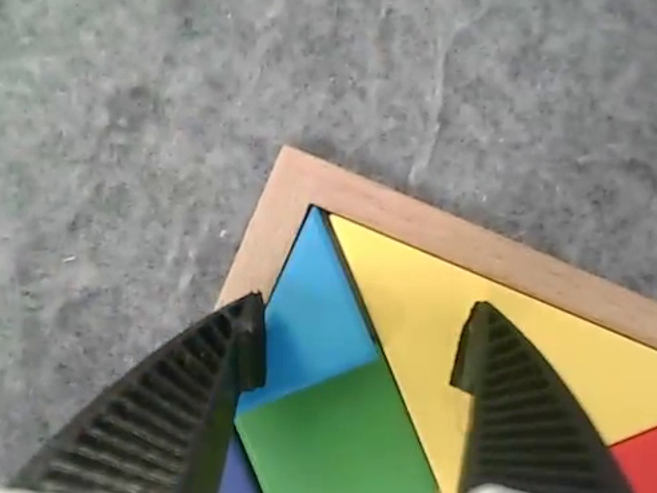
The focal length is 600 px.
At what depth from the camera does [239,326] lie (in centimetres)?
11.6

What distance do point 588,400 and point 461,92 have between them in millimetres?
73

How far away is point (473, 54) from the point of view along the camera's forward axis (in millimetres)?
143

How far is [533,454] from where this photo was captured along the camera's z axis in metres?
0.089

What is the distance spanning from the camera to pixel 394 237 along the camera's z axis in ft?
0.457

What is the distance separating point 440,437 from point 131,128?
0.327 ft

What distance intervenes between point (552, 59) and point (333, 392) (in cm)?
9.2

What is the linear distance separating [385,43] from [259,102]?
0.033 m

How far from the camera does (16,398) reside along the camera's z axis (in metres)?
0.144

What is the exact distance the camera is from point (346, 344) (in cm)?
13.4

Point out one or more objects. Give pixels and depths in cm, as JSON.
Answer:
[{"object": "green square", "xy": [337, 445], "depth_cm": 13.6}, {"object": "light blue triangle", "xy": [310, 295], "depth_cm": 13.5}, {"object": "square wooden tray", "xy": [290, 195], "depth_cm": 13.8}, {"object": "big yellow triangle", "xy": [581, 360], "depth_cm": 13.5}]

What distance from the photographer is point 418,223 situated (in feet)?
0.456

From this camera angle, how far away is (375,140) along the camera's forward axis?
0.143 meters

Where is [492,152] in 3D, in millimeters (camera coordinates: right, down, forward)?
(39, -22, 145)

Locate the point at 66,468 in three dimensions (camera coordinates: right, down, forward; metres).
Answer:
(-0.035, 0.030, 0.082)
